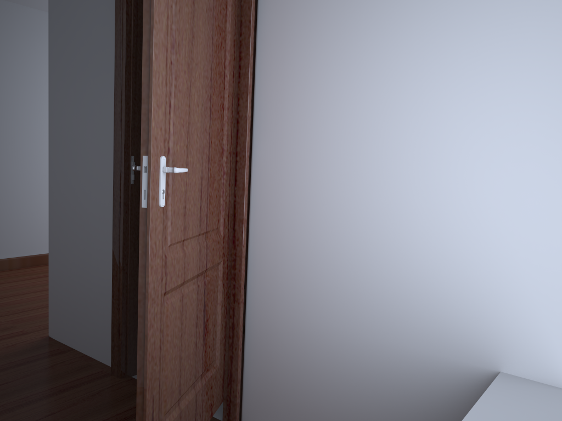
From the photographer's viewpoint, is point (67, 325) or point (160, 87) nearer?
point (160, 87)

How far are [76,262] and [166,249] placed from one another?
1585mm

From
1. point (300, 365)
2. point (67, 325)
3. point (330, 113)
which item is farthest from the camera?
point (67, 325)

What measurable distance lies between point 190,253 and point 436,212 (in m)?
0.78

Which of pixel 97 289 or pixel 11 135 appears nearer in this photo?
pixel 97 289

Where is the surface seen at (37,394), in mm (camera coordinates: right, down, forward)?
(-1128, 854, 2250)

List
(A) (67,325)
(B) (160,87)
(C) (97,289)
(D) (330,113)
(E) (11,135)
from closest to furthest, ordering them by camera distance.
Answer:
1. (B) (160,87)
2. (D) (330,113)
3. (C) (97,289)
4. (A) (67,325)
5. (E) (11,135)

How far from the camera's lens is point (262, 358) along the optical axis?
1937mm

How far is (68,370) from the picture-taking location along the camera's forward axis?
252cm

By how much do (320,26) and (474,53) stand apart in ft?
1.81

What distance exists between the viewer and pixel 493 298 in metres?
1.39

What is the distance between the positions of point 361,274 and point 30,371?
73.5 inches

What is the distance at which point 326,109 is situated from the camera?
170cm

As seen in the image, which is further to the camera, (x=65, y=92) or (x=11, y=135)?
(x=11, y=135)

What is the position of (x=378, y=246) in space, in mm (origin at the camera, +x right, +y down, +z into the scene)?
(322, 119, 1607)

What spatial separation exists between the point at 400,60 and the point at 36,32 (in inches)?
169

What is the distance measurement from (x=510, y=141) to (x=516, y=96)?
12 cm

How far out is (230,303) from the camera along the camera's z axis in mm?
1956

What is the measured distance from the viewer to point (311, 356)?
1792mm

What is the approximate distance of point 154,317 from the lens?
1.34 metres

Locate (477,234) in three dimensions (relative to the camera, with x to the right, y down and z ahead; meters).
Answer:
(0.57, 0.07, 1.41)

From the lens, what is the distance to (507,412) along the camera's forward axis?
1.16 m

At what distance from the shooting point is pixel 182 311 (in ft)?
5.05
